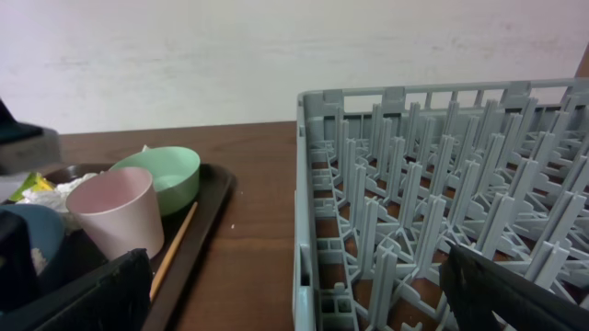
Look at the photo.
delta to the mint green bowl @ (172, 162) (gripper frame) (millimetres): left 176, down 106 and forward 323
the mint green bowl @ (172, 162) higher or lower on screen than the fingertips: higher
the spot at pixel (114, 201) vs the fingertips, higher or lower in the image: higher
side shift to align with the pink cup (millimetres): left 149
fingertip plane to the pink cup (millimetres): 144
